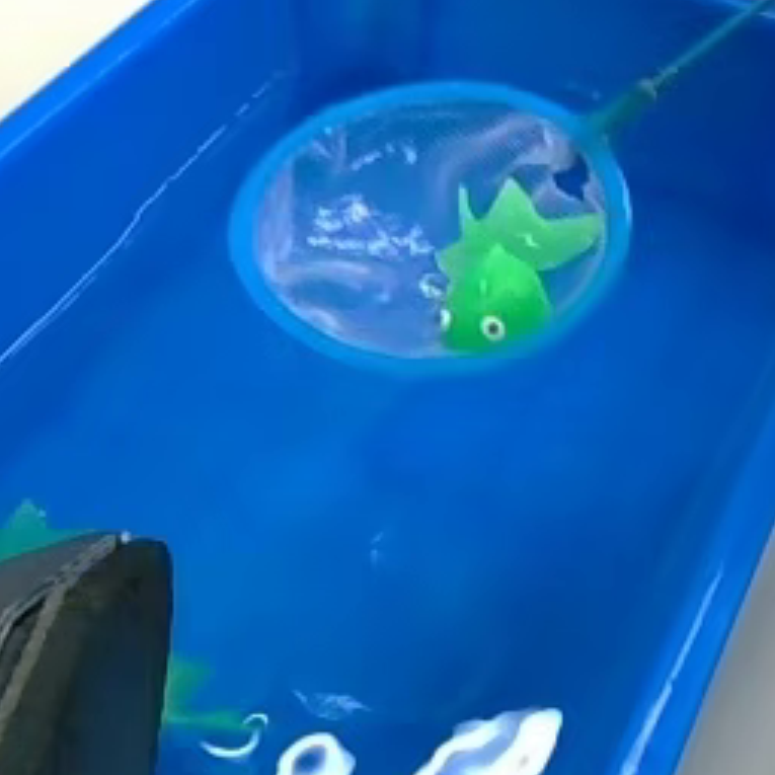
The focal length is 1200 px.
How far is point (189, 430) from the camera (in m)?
0.268
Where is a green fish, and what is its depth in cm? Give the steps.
Pixel: (496, 299)
Edge pixels: (454, 347), (534, 267)
Size in pixels = sqrt((534 - 454)^2 + (347 - 267)^2) = 113 px
True size: about 2.2 cm
Depth = focal length * true size / size in pixels = 1200 * 2.2 / 113 = 23.4 cm
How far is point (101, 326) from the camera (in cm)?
28.1
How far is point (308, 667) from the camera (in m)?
0.237
